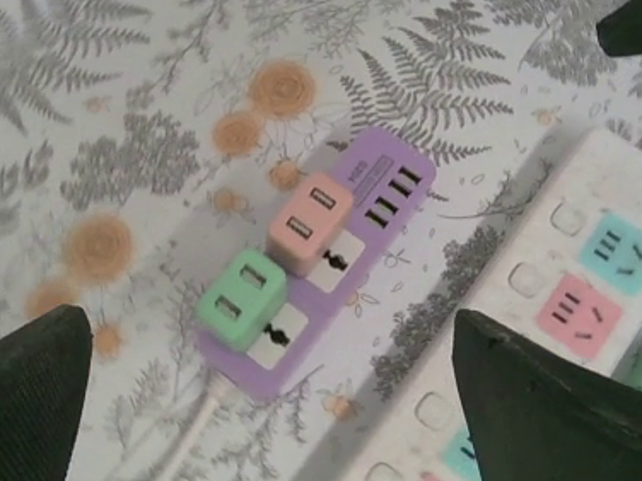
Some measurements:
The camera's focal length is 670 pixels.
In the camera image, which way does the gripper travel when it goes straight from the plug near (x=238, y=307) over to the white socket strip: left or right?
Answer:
right
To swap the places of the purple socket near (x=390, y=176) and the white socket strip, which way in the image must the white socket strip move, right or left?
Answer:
left
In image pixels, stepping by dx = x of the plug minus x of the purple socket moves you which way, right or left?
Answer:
left
